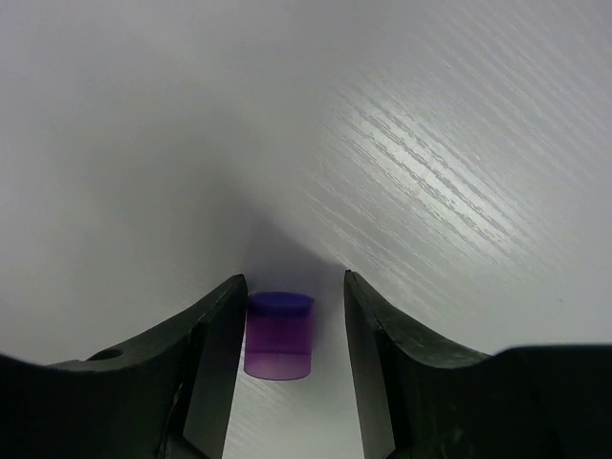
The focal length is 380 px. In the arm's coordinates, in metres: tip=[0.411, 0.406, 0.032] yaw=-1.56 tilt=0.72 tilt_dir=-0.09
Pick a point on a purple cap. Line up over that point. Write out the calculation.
Purple cap: pixel (279, 316)
Spot straight below the gripper: (294, 281)
Gap right in the picture ≈ -0.006 m
Gap up in the picture ≈ -0.009 m
Picture right, in the arm's axes = (cos(yaw), sin(yaw)) = (cos(-1.56), sin(-1.56)) = (0.011, -1.000)
Picture up, in the arm's axes = (-sin(yaw), cos(yaw)) = (1.000, 0.011)
Move = gap right · picture right + gap up · picture up = -0.006 · (0.011, -1.000) + (-0.009) · (1.000, 0.011) = (-0.009, 0.006) m
Target = tip + move = (0.411, 0.406) + (-0.009, 0.006) = (0.402, 0.412) m
Length of the move = √((-0.009)² + 0.006²) = 0.011 m
Lined up before the move (within 0.02 m)? 0.011 < 0.02, so yes
